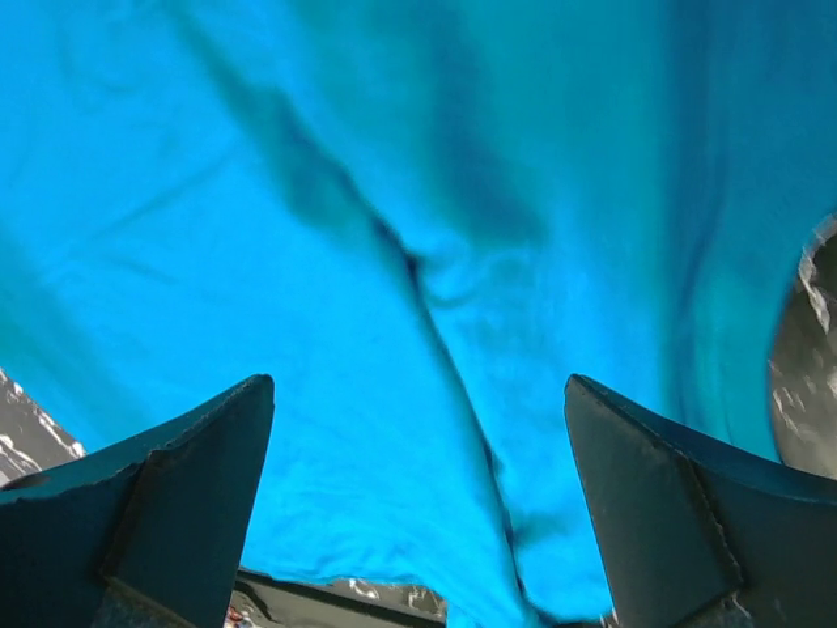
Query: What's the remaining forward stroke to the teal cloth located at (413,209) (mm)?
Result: ~79 mm.
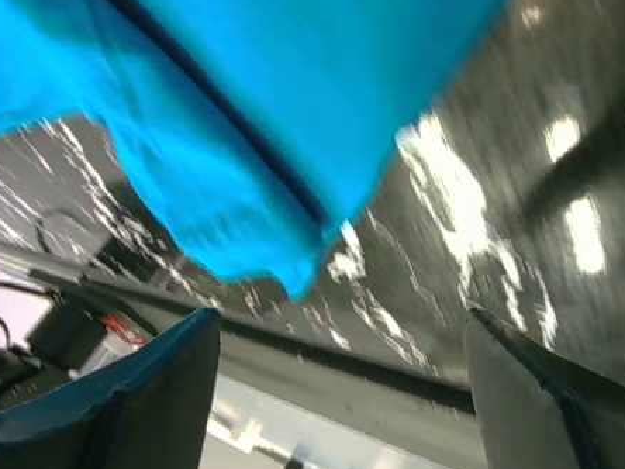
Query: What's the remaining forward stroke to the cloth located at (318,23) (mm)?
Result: ~24 mm.
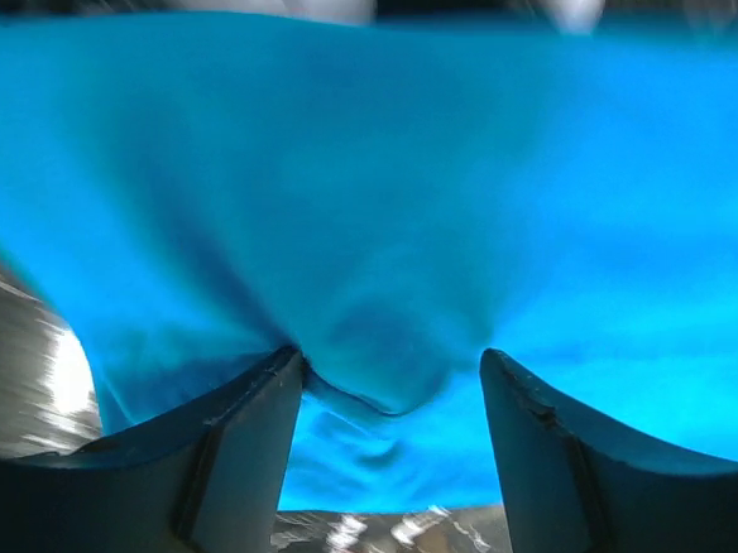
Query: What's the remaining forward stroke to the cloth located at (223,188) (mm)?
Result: ~7 mm.
